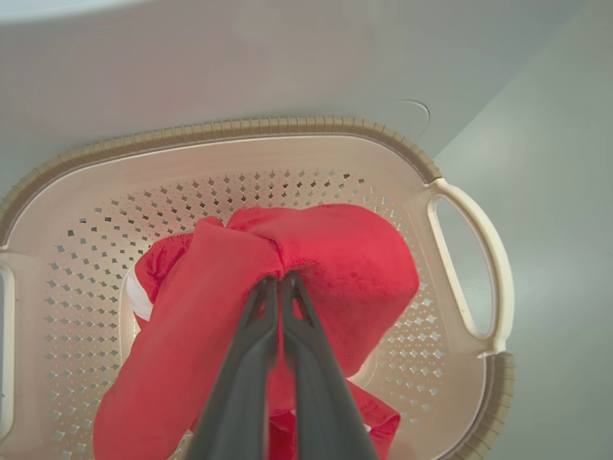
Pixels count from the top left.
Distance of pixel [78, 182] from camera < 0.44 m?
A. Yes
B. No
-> A.
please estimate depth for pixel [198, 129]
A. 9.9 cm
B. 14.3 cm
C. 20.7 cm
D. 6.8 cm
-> C.
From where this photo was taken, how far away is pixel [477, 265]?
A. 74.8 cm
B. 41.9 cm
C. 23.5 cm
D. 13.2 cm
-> B.
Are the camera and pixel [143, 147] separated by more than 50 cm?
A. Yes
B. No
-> B.
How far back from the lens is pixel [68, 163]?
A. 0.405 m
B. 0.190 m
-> B.
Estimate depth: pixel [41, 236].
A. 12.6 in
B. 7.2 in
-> B.
